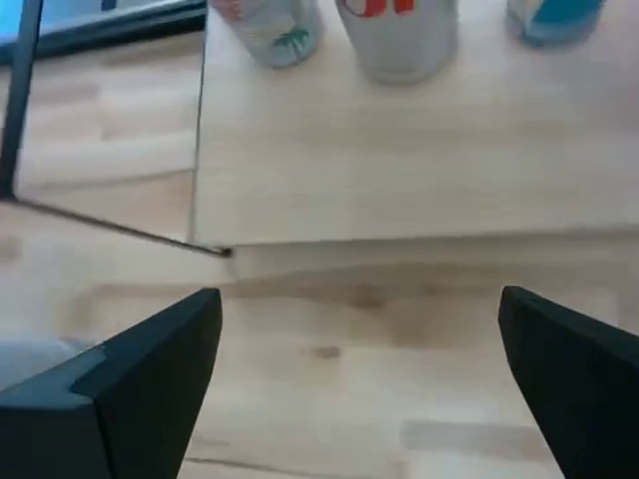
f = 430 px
Give me the range from the camera to the spot at pixel (409, 429). In m, please. Format: JSON -> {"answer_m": 0.280}
Tell me if the spot at pixel (443, 433) is beyond 0.1 m from the camera. Format: JSON -> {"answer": true}
If I'm looking through this camera, how far away is the spot at pixel (493, 127), in m? Format: JSON -> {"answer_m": 0.253}
Which lies at a shorter distance from the camera: the spot at pixel (402, 403) or the spot at pixel (205, 329)? Format: JSON -> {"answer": "spot at pixel (205, 329)"}
Can you estimate how far the spot at pixel (205, 329) is from the spot at pixel (414, 172), in m? Format: JSON -> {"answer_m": 0.197}
What distance separates the spot at pixel (469, 99) from the camera, in m? Format: JSON -> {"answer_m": 0.260}
How far does the camera sit from the spot at pixel (414, 172), in m? Format: JSON -> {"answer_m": 0.263}
